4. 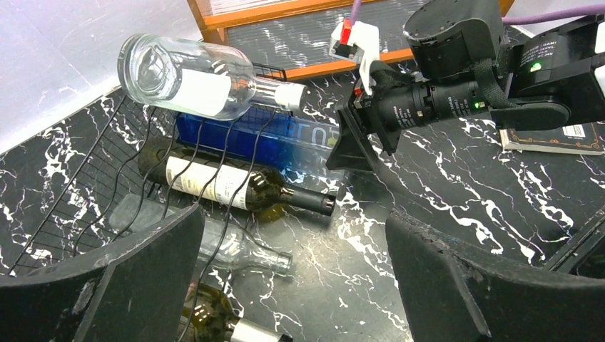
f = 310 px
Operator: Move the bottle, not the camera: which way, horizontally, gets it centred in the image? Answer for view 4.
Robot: right
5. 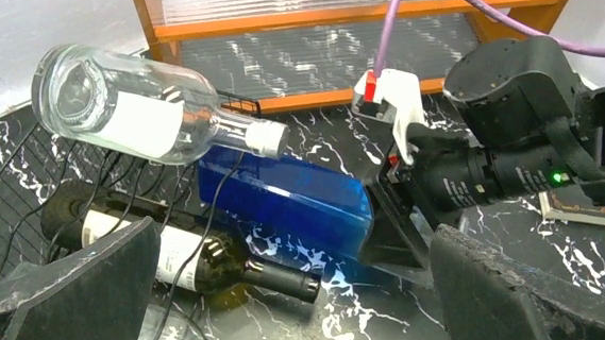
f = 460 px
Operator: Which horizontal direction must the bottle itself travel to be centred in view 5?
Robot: right
